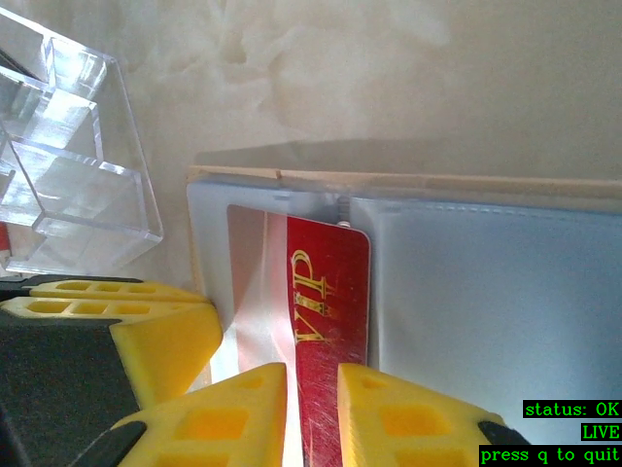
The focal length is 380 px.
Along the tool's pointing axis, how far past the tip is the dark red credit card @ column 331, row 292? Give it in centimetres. About 1.8 centimeters.
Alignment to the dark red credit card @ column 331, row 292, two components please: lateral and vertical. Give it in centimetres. 0.5 centimeters right and 1.4 centimeters up.
